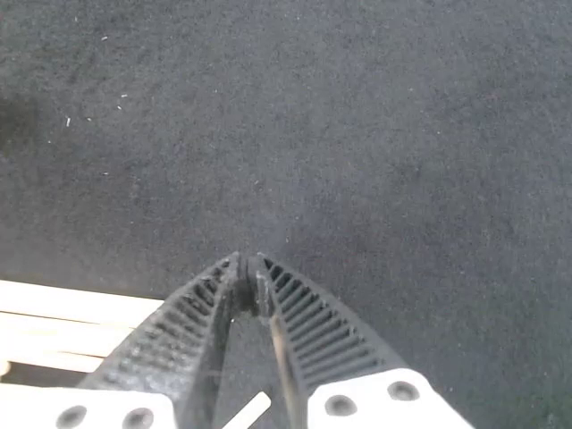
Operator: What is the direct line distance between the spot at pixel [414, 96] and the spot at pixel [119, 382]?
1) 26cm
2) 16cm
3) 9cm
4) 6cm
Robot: 2
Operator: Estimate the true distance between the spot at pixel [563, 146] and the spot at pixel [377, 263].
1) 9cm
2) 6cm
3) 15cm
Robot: 1
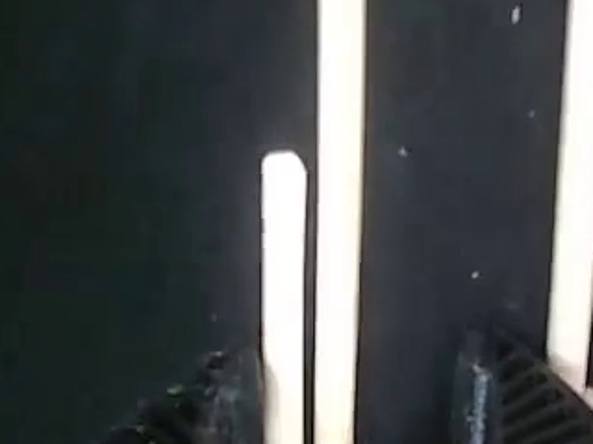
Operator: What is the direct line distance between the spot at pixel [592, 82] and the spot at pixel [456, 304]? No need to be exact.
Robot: 4cm.
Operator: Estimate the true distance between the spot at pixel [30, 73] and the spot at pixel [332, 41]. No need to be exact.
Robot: 4cm.
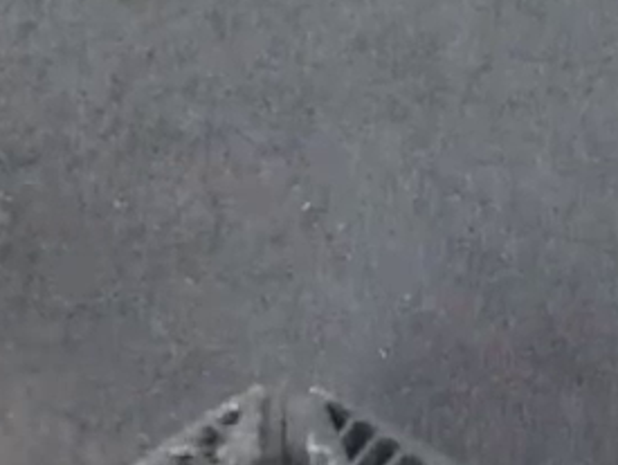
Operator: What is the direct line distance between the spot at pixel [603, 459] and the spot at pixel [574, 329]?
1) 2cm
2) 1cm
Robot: 1
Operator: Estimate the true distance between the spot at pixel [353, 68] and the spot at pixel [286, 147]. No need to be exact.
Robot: 2cm.
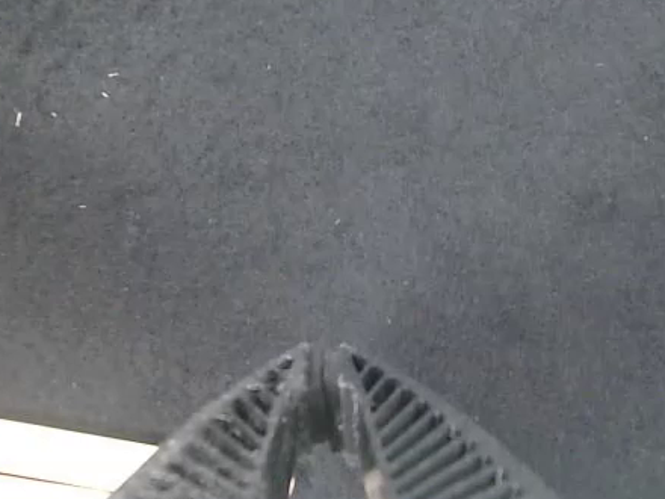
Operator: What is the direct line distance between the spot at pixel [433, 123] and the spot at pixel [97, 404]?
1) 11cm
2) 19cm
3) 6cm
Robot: 1
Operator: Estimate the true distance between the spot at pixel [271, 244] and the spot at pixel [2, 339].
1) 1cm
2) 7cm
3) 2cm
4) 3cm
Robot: 2
